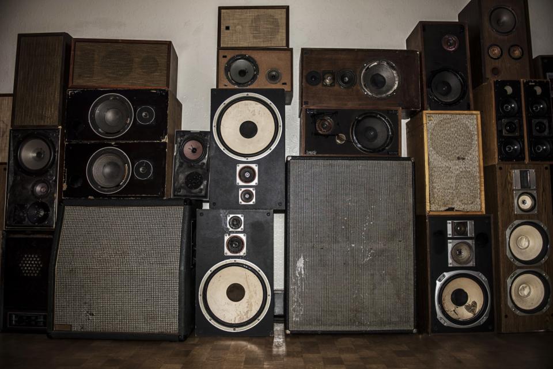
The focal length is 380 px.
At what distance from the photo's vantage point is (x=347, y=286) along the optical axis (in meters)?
2.19

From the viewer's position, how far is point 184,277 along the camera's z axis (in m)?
2.12

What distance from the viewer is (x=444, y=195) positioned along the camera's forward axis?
2.31 metres

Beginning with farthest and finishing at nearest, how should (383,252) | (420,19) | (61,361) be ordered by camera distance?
(420,19)
(383,252)
(61,361)

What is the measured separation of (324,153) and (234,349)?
1259 millimetres

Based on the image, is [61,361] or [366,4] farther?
[366,4]

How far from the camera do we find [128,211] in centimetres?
222

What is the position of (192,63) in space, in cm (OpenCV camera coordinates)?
(-67, -97, 300)

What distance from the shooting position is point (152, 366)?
179cm

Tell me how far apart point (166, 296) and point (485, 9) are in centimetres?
280

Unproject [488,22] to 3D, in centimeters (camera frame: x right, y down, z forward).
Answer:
(146, -111, 259)

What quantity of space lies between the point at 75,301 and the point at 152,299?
0.45 meters

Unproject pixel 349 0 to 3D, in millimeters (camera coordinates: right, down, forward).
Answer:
(593, -1484, 3049)

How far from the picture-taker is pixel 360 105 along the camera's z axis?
8.13 feet

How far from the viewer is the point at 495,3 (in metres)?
2.61

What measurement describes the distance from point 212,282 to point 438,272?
134 cm

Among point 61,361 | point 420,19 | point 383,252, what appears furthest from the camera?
point 420,19

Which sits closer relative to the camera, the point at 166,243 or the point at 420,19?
the point at 166,243

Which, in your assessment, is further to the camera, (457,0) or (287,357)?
(457,0)

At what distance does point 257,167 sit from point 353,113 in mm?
724

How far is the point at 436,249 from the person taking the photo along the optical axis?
2271 millimetres

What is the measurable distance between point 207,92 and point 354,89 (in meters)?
1.17

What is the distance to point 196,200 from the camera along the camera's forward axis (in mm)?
2375
